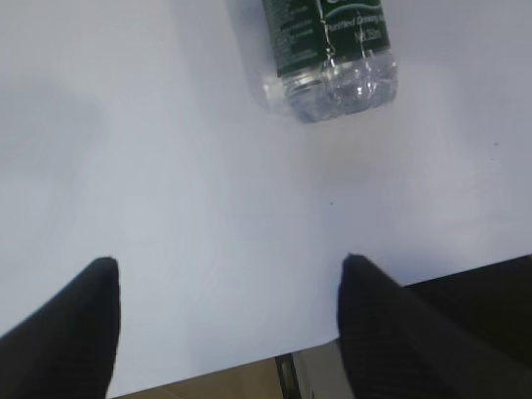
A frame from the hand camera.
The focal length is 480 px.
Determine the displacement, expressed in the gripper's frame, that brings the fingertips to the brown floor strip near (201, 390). 0.016 m left, 0.186 m down, 0.147 m forward
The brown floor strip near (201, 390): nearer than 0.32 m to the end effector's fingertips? yes
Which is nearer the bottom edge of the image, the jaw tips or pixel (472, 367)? pixel (472, 367)
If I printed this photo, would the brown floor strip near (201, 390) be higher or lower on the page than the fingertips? lower
